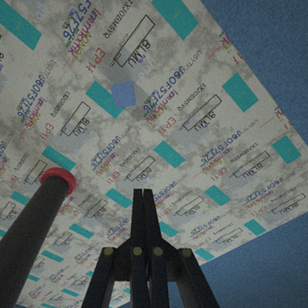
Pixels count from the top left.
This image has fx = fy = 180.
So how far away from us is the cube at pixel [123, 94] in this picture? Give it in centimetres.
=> Somewhere near 33.3 centimetres.
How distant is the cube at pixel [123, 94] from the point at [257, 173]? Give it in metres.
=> That's roughly 0.399 metres.
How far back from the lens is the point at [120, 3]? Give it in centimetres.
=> Maybe 29.9 centimetres.
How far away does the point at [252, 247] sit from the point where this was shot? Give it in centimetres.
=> Close to 211.6 centimetres.
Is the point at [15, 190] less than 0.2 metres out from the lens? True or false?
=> False.
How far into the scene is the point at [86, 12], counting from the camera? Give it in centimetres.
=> It's 29.9 centimetres away.
